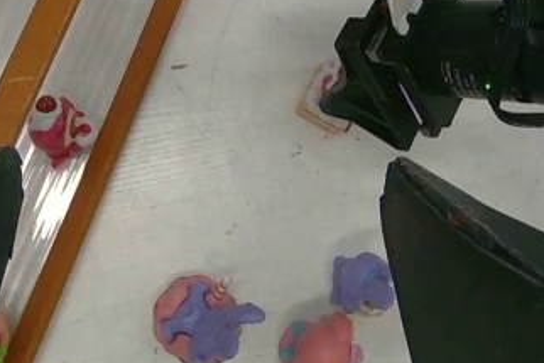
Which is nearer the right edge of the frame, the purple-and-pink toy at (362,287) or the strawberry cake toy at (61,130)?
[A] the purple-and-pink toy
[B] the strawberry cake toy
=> A
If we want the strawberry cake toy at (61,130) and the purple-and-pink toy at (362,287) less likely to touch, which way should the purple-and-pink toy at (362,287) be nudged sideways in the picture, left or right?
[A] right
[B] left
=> A
